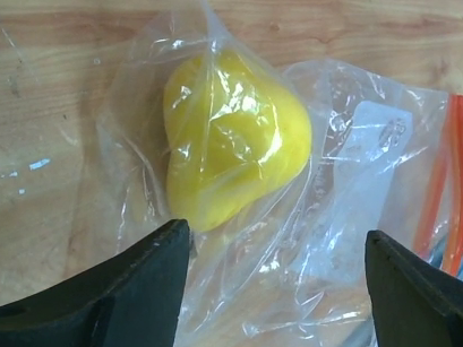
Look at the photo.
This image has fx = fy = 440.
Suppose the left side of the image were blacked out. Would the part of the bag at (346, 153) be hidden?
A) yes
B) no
B
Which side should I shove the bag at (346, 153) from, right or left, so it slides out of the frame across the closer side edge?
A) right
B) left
B
